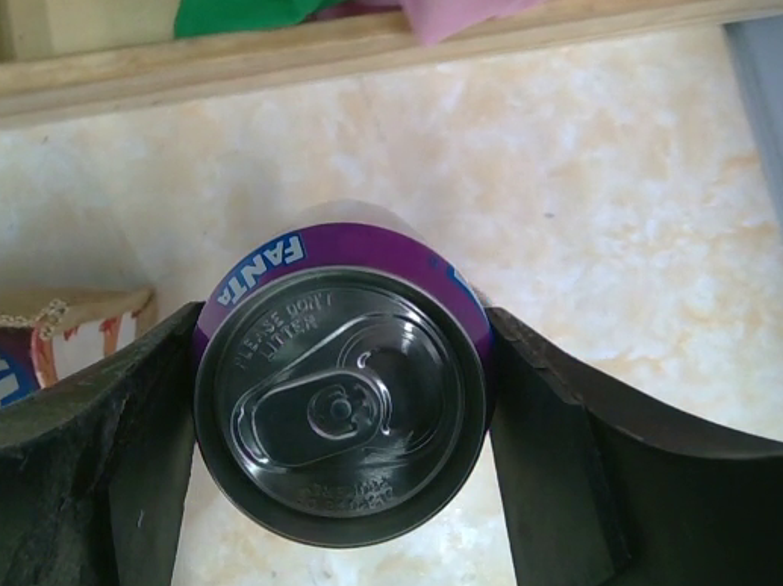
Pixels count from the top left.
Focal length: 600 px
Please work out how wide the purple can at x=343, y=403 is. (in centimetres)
My estimate is 6.2 centimetres.

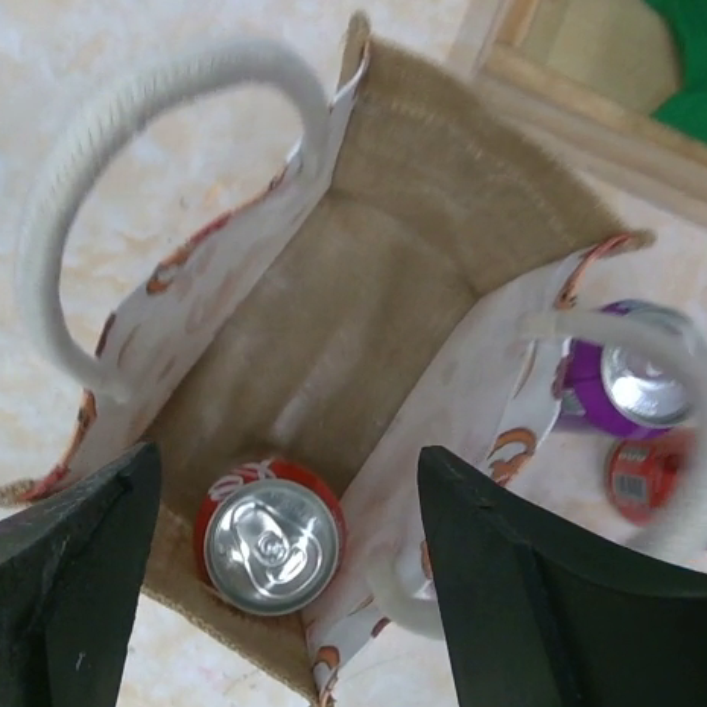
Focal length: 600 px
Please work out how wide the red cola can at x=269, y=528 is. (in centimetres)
My estimate is 6.0 centimetres.

